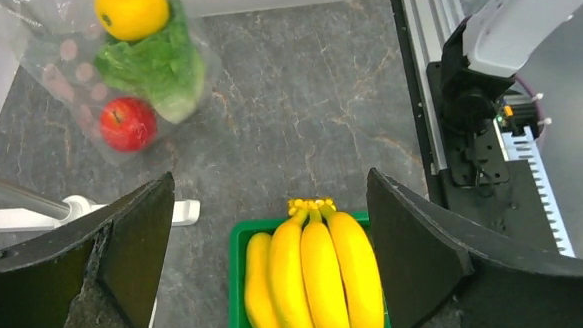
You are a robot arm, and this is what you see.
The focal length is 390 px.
Can you tell me the distance from the gripper's fingers to the round yellow fruit located at x=131, y=5?
1. 35.4 cm
2. 56.6 cm
1
Along the tool's pointing axis, how far past the tip is the red tomato located at x=126, y=121?
1. 26.8 cm
2. 97.8 cm
3. 187.0 cm
4. 51.1 cm
1
Should the end effector go left or right so it's aligned with the red tomato located at x=126, y=121?
1. left
2. right
1
